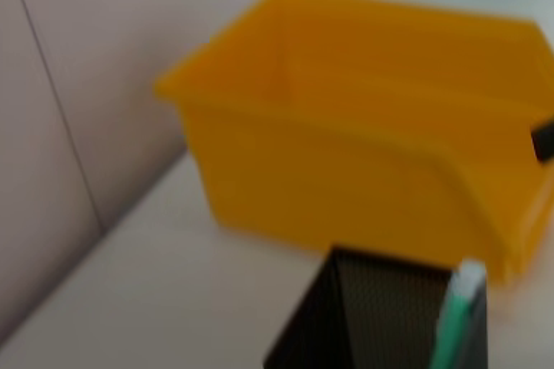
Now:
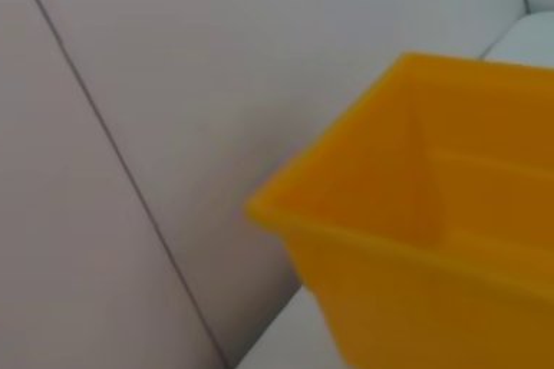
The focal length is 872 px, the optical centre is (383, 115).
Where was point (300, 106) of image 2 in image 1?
[179, 22]
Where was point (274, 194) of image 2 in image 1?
[175, 73]
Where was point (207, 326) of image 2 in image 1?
[91, 195]
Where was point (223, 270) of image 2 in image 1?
[107, 150]
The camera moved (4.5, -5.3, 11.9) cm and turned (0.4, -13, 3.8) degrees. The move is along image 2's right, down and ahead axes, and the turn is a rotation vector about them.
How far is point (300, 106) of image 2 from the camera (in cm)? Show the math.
In image 1: (179, 22)
Lens distortion: small
Without the rotation = (179, 22) rotated by (-0.4, 13, -3.8) degrees = (375, 37)
Shift in x = 375 - 300 = 75 px
Pixels from centre = 375 - 383 = -8 px
Depth = (focal length * move right - pixels from centre * move ahead) / shift = (872 * 4.5 - (-8) * 11.9) / 75 = (3924 - (-95.2)) / 75 = 4019.2 / 75 = 53.6 cm
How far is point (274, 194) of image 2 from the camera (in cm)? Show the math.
In image 1: (175, 73)
Lens distortion: small
Without the rotation = (175, 73) rotated by (-0.4, 13, -3.8) degrees = (375, 87)
Shift in y = 87 - 194 = -107 px
Pixels from centre = 87 - 115 = -28 px
Depth = (focal length * move down - pixels from centre * move ahead) / shift = (872 * (-5.3) - (-28) * 11.9) / (-107) = (-4621.6 - (-333.2)) / (-107) = -4288.4 / (-107) = 40.1 cm
